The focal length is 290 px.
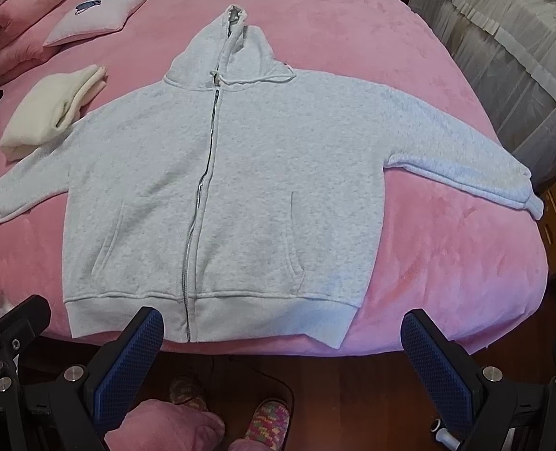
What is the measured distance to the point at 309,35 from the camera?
0.760m

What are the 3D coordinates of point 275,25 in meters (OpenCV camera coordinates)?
(-0.005, -0.642, 0.786)

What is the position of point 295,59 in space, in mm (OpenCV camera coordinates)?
(48, -447, 700)

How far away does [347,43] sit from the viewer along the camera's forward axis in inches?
29.50

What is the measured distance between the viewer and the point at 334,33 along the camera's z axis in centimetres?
77.4

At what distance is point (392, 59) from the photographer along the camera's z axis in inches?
28.66

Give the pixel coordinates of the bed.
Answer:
(436, 238)

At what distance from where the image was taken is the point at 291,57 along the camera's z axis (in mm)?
705

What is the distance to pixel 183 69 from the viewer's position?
648 mm

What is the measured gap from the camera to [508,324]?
1.565 ft

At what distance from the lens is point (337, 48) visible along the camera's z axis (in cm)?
73.3
